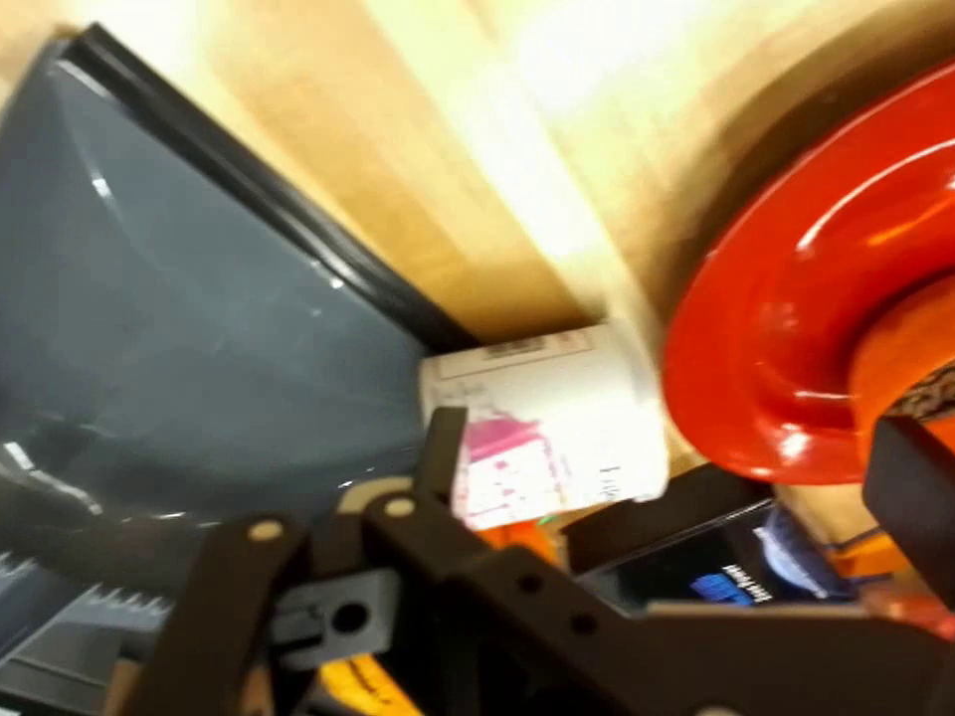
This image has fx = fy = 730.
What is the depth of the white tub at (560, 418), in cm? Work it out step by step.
Real size ≈ 7.3 cm
Opposite edges: (528, 339), (561, 513)
Size in pixels = sqrt((561 - 528)^2 + (513 - 339)^2) = 177 px
Depth = focal length * real size / size in pixels = 730 * 7.3 / 177 = 30.1 cm
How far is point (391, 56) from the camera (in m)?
0.23
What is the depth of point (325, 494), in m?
0.37
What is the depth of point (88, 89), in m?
0.23
